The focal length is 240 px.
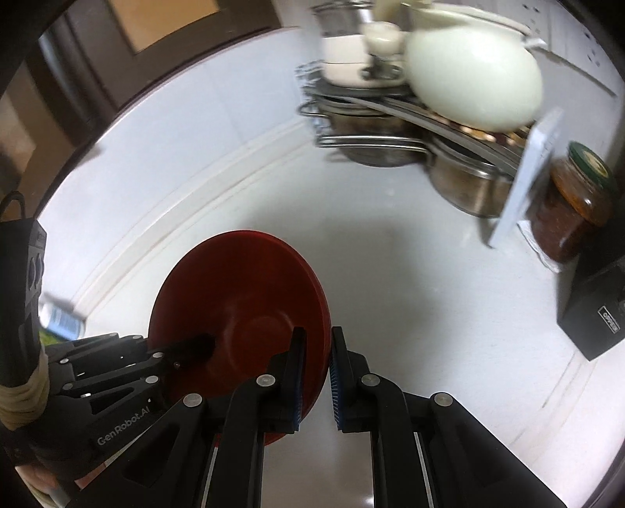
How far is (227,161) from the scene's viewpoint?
1.285ft

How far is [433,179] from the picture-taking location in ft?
0.97

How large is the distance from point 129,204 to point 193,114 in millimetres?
196

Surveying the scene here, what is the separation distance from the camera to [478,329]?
198mm

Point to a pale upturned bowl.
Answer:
[473,74]

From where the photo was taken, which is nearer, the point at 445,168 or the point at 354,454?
the point at 354,454

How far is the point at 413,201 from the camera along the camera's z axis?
0.30 m

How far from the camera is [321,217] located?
32.4 centimetres

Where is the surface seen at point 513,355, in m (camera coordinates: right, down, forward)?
(0.201, 0.088, 0.171)

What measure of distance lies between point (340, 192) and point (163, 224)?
328 mm

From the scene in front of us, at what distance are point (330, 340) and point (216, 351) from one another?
9.4 cm

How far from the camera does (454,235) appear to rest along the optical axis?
258 mm

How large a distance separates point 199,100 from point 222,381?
0.39m

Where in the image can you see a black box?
[594,309]

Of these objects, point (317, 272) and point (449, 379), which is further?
point (317, 272)

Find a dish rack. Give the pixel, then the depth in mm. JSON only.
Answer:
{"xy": [516, 188], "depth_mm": 145}

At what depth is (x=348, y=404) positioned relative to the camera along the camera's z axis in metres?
0.07

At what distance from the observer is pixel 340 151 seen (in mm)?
398

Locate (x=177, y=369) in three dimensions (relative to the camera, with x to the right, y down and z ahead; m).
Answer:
(-0.085, 0.062, 0.121)

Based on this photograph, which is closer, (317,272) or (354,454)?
(354,454)
